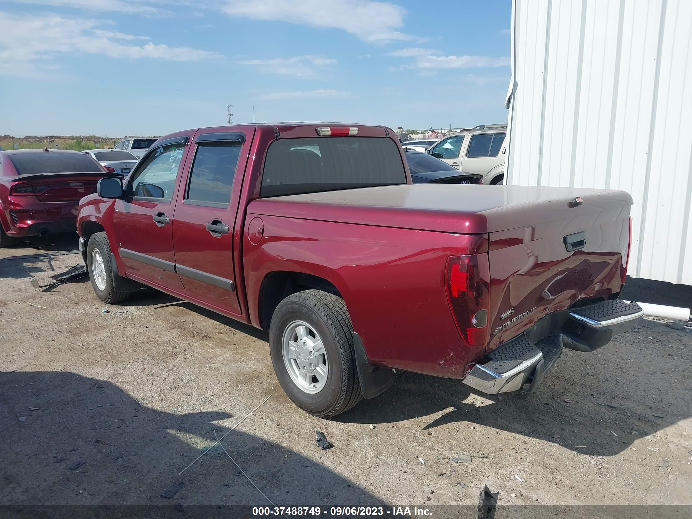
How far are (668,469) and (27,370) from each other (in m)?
4.65

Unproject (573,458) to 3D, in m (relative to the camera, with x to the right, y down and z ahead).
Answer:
(1.34, 1.17, 3.13)

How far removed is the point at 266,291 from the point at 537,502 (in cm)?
216

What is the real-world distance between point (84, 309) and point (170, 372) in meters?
2.29

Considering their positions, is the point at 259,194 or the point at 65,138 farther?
the point at 65,138

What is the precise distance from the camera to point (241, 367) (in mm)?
4395

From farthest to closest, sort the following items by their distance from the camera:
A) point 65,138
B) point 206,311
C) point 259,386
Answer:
point 65,138 → point 206,311 → point 259,386

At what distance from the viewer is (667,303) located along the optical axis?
5.95 m

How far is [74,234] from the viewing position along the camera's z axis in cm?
1070

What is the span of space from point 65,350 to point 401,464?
131 inches

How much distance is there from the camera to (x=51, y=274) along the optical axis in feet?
24.6

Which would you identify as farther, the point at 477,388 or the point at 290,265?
the point at 290,265

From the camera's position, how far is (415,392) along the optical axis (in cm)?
395

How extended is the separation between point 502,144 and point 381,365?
9769 millimetres

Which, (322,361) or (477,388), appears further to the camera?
(322,361)

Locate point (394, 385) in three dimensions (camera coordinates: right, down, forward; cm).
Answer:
(37, 96, 406)

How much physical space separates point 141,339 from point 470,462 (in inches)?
130

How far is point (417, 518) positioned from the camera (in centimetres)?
264

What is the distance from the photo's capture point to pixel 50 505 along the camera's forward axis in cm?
275

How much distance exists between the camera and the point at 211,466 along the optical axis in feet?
10.1

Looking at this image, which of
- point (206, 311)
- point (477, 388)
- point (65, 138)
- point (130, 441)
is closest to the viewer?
point (477, 388)

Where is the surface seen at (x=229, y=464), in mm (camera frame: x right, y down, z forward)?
(-674, 1182, 3086)

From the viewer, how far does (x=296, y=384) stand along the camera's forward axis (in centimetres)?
366
